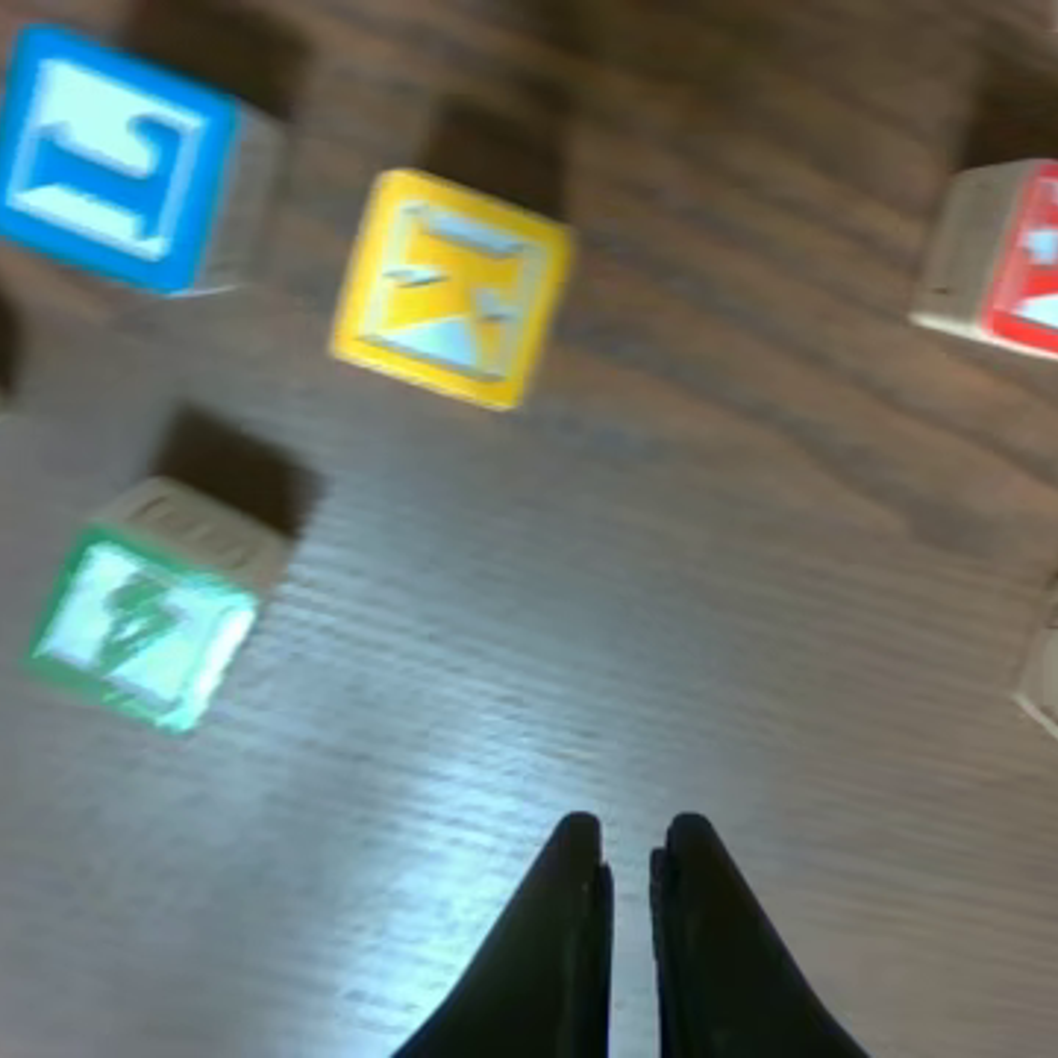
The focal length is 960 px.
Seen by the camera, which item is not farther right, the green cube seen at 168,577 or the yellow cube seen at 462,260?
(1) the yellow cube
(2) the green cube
(2)
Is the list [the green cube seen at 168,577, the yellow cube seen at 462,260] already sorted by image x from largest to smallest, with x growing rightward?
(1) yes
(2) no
(2)
